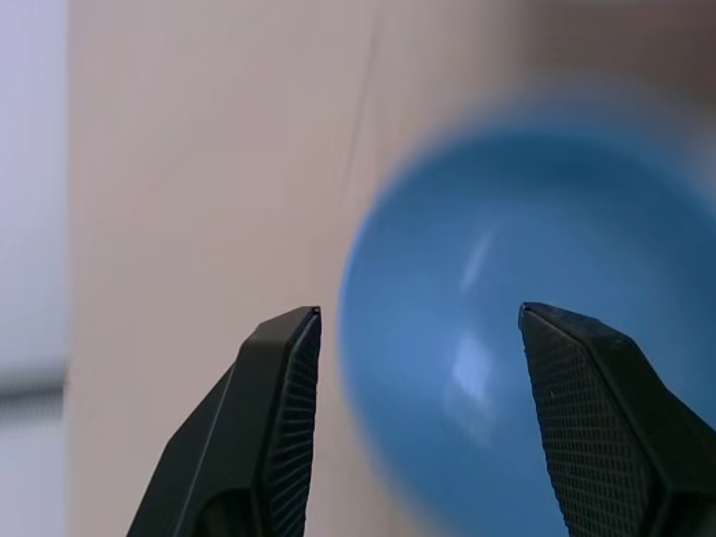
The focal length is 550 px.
Prompt: Check whether the distance from the camera to the spot at pixel [531, 216] is below 30 cm.
Response: Yes.

Prompt: For this image, determine the depth of the spot at pixel [565, 372].
Response: 8.1 cm.

Prompt: the depth at the spot at pixel [358, 170]?
Response: 27.0 cm.

Prompt: How far is the spot at pixel [595, 327] from where the picture was taken?
Response: 8.2 cm.

Prompt: does the spot at pixel [619, 367] sit further than 10 cm away from the lens
Response: No.

Prompt: Compute the norm of the vector from the spot at pixel [619, 367] to the spot at pixel [565, 372].
Response: 1.2 cm.

Prompt: Now find how far the spot at pixel [595, 327] is from the spot at pixel [358, 170].
Response: 20.0 cm.

Prompt: What's the depth to the spot at pixel [381, 315]?
Response: 21.0 cm.

